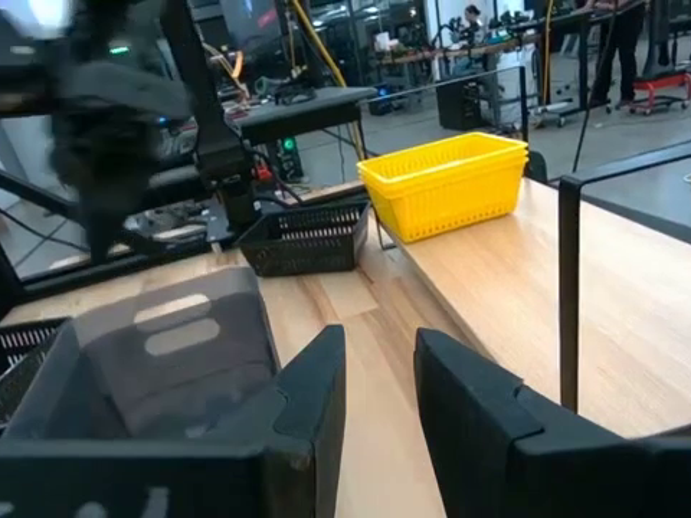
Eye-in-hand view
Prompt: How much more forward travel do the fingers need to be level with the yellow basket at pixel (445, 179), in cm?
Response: 37.5 cm

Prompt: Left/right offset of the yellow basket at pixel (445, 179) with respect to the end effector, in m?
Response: Right 0.096 m

